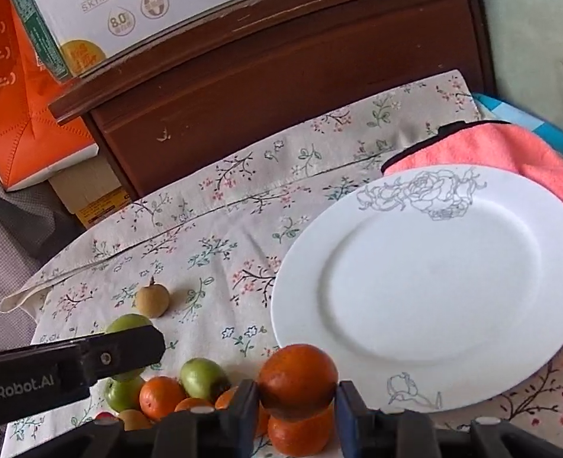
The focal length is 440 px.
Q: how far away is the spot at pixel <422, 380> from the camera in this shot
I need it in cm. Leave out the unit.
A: 20.2
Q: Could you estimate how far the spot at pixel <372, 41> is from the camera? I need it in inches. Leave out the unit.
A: 16.9
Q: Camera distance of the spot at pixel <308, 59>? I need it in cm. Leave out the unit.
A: 43.4
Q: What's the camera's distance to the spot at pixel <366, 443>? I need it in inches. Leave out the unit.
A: 3.5
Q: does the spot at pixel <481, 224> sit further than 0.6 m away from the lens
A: No.
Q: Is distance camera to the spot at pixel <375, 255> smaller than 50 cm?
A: Yes.
